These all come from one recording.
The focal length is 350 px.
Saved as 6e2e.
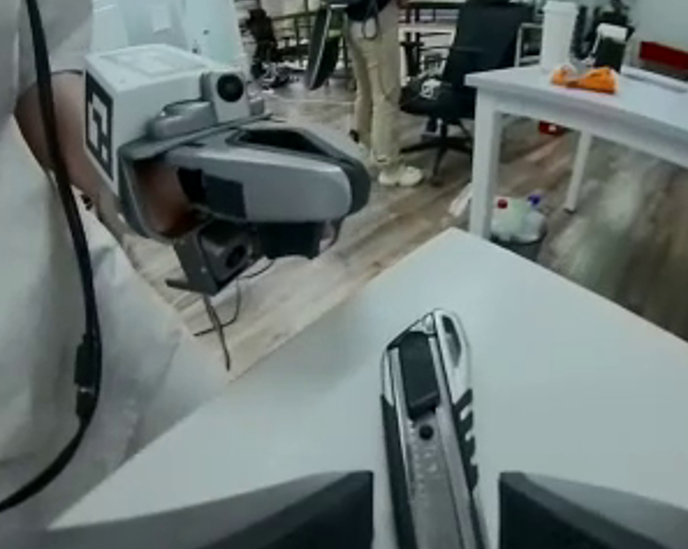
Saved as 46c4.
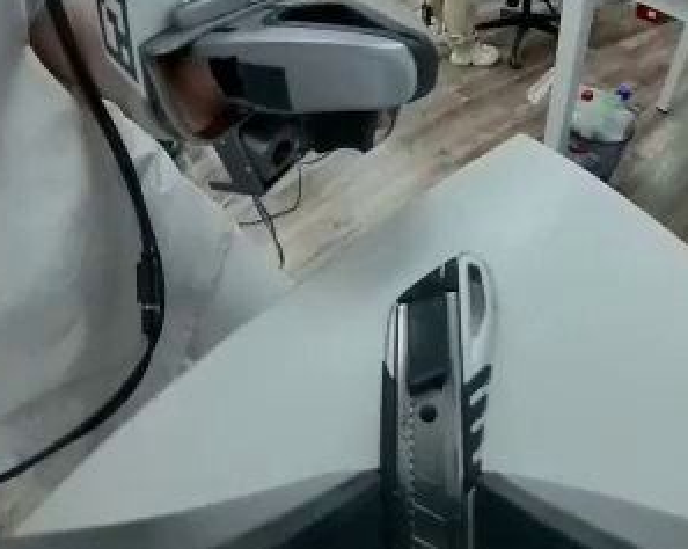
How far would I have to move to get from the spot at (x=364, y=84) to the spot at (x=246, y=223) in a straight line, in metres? 1.28 m
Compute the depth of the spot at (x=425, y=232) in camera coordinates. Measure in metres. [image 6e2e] 1.54 m
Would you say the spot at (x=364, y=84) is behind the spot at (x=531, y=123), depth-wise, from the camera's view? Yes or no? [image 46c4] no
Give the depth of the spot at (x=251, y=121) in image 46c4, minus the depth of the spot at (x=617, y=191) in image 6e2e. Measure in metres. -1.47 m
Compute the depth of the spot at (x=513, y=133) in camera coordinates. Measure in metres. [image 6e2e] 2.49 m
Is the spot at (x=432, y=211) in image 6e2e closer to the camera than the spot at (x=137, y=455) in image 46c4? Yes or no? no
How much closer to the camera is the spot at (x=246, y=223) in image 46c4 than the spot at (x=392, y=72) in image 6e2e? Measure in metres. 0.42 m
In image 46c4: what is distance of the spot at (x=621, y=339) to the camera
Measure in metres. 0.11 m
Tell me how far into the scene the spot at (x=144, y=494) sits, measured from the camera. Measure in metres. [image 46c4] 0.15 m
